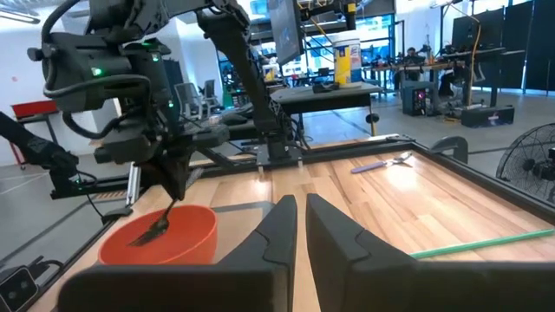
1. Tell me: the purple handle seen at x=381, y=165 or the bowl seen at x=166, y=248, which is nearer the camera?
The bowl.
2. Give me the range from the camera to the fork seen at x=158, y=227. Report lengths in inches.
16.3 in.
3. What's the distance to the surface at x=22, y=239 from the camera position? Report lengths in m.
2.544 m.
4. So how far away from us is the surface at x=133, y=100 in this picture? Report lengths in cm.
33.9 cm.
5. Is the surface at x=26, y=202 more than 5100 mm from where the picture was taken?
No.
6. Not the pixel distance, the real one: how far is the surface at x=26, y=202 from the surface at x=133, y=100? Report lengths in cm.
431.5 cm.
